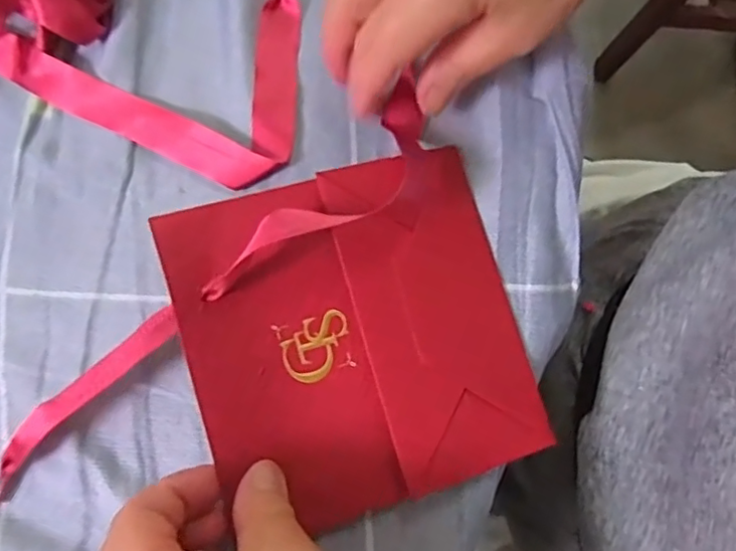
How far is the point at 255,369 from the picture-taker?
0.25 metres

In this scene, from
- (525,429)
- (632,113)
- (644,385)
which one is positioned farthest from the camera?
(632,113)

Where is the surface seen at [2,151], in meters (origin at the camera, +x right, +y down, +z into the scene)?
(-0.170, -0.058, 0.280)

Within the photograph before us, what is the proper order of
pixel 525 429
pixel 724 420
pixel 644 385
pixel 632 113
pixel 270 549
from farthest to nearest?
1. pixel 632 113
2. pixel 644 385
3. pixel 525 429
4. pixel 724 420
5. pixel 270 549

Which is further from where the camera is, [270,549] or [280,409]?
[280,409]

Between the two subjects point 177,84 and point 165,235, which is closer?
point 165,235

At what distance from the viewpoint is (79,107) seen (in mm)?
280

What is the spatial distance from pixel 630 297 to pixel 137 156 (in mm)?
256

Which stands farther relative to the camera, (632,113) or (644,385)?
(632,113)

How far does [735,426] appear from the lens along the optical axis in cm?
21.8

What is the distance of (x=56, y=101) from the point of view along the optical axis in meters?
0.28

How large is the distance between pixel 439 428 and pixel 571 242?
11.0 centimetres

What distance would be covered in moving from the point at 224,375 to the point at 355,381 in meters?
0.05

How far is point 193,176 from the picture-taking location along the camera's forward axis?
0.28 meters

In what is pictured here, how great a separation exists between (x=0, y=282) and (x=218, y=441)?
0.13 metres

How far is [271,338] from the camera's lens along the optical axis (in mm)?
253

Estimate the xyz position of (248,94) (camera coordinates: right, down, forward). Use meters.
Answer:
(-0.057, -0.086, 0.286)

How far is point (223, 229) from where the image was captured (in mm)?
252

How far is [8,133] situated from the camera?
282mm

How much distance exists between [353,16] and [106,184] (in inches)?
5.35

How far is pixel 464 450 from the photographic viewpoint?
0.25 m

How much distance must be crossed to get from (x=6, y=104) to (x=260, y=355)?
17.2 centimetres

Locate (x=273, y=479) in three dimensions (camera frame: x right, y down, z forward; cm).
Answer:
(-3.7, 8.0, 23.5)
